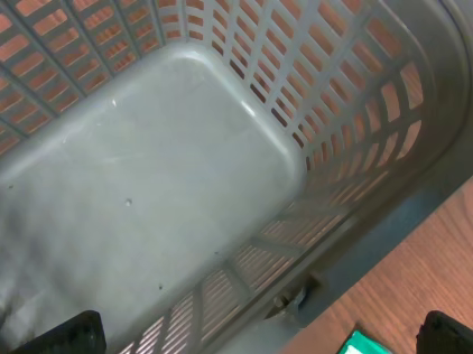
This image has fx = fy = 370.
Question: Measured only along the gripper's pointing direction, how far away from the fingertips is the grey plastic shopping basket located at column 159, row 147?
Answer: Approx. 13.0 inches.

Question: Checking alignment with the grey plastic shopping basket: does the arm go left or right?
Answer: That's left.

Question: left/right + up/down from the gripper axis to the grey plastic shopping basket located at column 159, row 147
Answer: Go 4.5 inches left and 2.1 inches down.

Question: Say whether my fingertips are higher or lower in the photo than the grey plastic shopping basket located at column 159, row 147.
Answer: The fingertips are lower in the photo.

